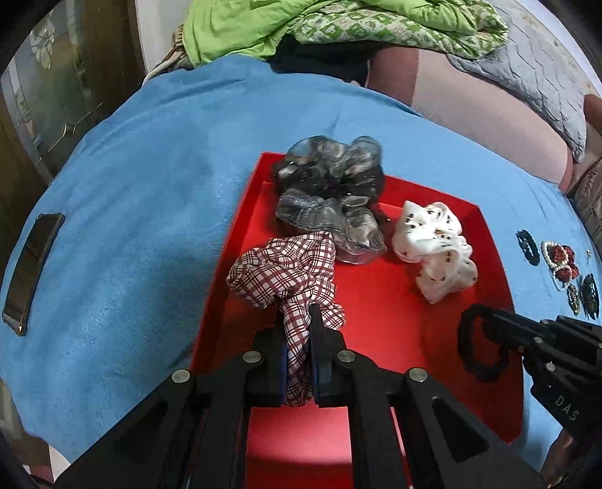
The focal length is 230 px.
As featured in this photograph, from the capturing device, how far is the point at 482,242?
182 millimetres

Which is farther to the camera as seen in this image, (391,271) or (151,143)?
(151,143)

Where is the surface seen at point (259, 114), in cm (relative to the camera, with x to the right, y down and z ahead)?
(-5.8, -19.8, 29.0)

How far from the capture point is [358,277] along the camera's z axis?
16.6 cm

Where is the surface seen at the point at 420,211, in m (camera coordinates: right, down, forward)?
(0.094, -0.031, 0.161)

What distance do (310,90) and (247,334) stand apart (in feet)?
1.368

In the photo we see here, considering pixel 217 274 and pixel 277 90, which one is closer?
pixel 217 274

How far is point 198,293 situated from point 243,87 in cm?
37.5

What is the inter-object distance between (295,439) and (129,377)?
4.60 inches

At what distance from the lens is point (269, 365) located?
77 millimetres

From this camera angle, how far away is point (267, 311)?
0.145 meters

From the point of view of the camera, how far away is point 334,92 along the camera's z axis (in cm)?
36.7

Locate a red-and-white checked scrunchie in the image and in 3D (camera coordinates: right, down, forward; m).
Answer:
[282, 271], at (-0.008, 0.009, 0.104)

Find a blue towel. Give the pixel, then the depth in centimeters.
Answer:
[150,187], 20.0 centimeters

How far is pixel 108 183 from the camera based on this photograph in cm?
20.0

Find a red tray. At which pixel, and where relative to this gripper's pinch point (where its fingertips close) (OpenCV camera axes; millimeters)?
(395,338), offset (67, 25, 12)

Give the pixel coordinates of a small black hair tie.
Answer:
(529,246)

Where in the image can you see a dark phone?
(32,271)

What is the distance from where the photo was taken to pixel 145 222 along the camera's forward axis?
0.581 feet

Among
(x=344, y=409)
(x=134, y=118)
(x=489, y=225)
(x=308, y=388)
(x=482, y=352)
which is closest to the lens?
(x=308, y=388)

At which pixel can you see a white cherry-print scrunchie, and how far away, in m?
(432, 248), 0.145 m

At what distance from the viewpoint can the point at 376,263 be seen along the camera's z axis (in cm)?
17.4

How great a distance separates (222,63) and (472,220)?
533mm
